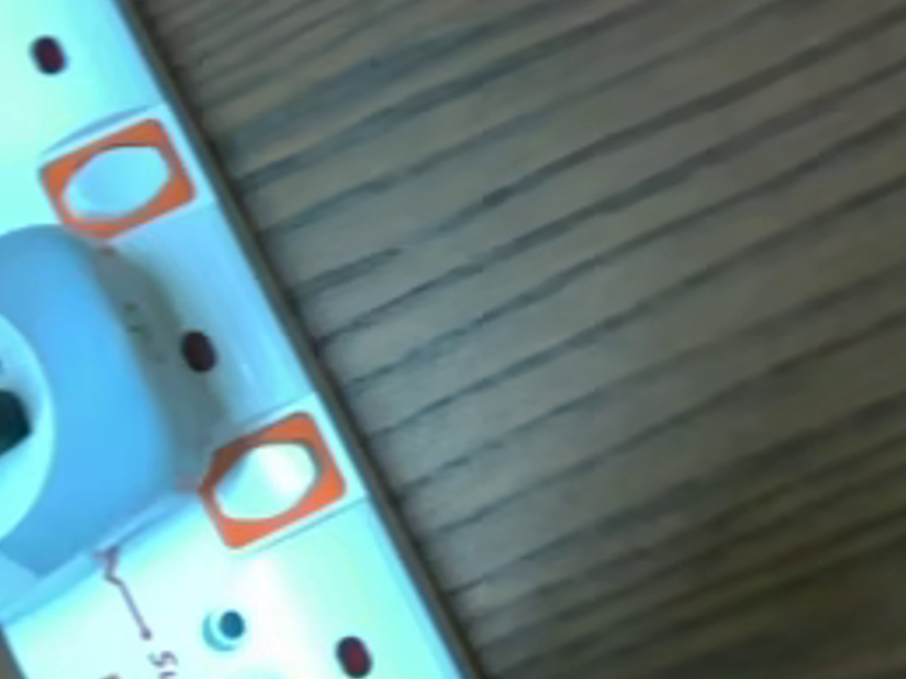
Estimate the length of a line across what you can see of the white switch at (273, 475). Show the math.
Physical span ≈ 1.7 cm
Opposite edges: (231, 518), (305, 444)
Span in the image = √((305 - 231)² + (518 - 444)²) = 105 px
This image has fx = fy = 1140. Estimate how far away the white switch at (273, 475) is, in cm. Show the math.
Distance = focal length · physical span / span in the image = 1140 · 1.7 / 105 = 18.5 cm
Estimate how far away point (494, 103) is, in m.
0.196
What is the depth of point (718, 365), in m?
0.192
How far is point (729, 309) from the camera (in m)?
0.191
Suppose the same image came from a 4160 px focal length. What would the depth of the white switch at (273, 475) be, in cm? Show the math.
Distance = focal length · physical span / span in the image = 4160 · 1.7 / 105 = 67.4 cm
